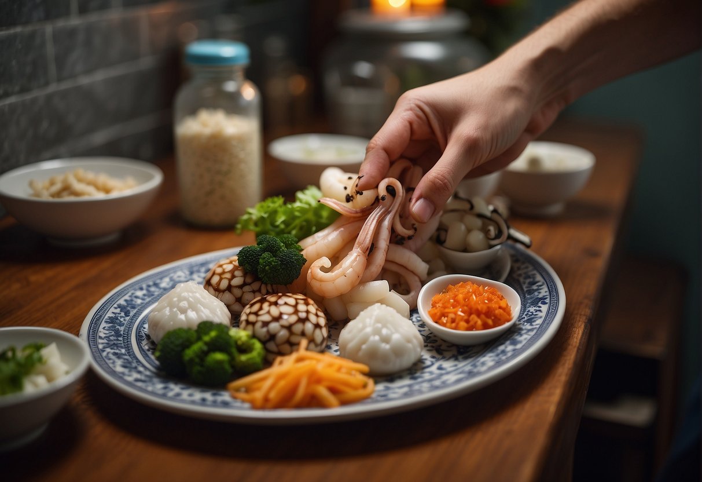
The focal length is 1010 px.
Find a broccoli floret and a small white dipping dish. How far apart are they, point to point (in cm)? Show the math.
Broccoli floret: pixel (209, 353), depth ≈ 65.6 cm
Small white dipping dish: pixel (459, 333), depth ≈ 70.0 cm
Offset in the image plane ≈ 16.8 cm
Depth offset = 70.0 − 65.6 = 4.4 cm
Distance = √(offset in the image plane² + depth offset²) = √(16.8² + 4.4²) = 17.4 cm
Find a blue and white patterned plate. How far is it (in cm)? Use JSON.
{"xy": [389, 395], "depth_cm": 64.2}
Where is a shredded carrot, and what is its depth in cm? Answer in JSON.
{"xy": [305, 382], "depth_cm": 63.6}
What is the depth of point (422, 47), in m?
1.333
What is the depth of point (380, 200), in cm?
80.8
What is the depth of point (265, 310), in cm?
69.5
